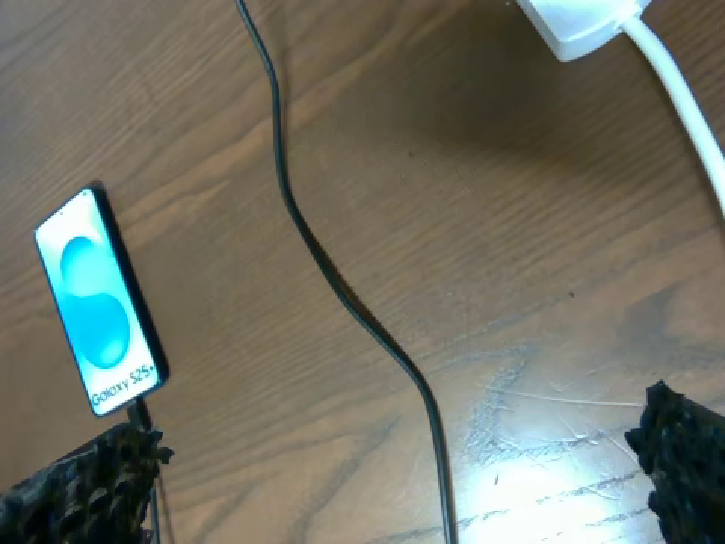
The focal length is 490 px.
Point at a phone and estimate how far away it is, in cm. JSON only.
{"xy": [117, 349], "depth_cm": 34.3}
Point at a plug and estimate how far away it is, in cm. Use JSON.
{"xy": [577, 23], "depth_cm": 22.2}
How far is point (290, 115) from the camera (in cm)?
30.4
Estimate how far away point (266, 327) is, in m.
0.31
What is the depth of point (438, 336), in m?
0.27
